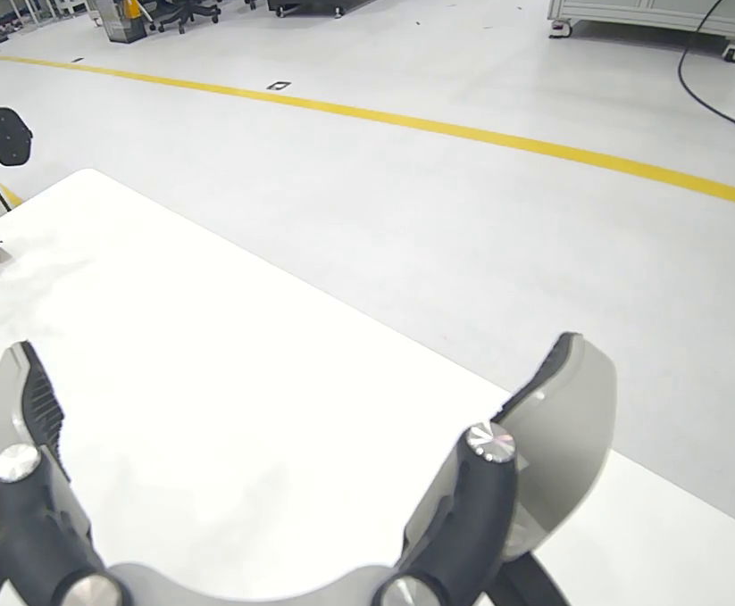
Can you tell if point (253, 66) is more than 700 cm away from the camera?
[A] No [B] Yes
A
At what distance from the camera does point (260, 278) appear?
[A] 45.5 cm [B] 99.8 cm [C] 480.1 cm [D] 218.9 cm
A
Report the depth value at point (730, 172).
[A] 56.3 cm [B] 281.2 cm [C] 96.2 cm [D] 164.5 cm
D
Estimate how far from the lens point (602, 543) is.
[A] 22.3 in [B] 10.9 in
B
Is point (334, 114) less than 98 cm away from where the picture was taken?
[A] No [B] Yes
A
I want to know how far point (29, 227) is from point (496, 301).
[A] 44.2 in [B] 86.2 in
A
